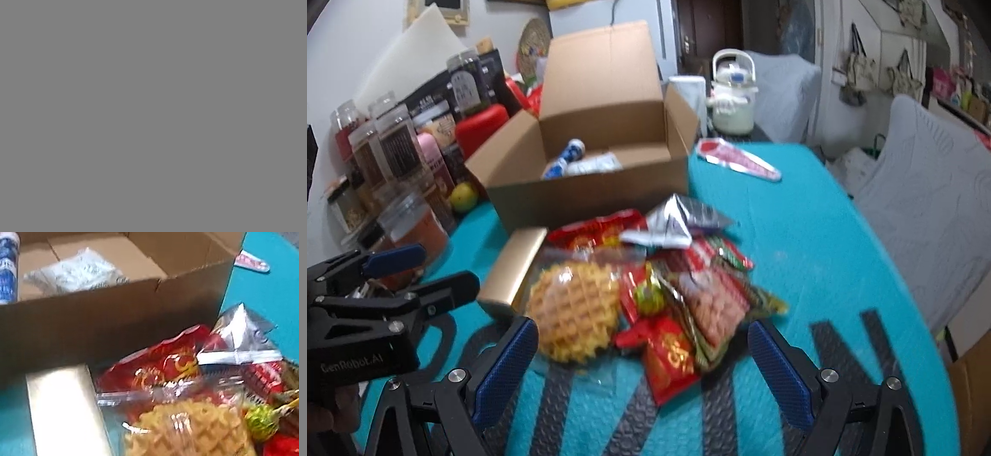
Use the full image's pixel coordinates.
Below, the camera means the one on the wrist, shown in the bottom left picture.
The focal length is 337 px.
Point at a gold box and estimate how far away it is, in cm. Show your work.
Location: (73, 442)
Endpoints: (34, 443), (105, 428)
Span in pixels = sqrt((105 - 34)**2 + (443 - 428)**2) = 73 px
Physical span ~ 4.3 cm
Distance = focal length * physical span / span in pixels = 337 * 4.3 / 73 = 19.9 cm
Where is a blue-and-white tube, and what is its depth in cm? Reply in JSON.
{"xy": [3, 268], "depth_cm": 33.1}
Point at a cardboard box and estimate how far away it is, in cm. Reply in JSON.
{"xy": [103, 321], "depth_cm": 24.9}
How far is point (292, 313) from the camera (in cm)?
35.4
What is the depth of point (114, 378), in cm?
23.6
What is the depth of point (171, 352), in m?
0.25
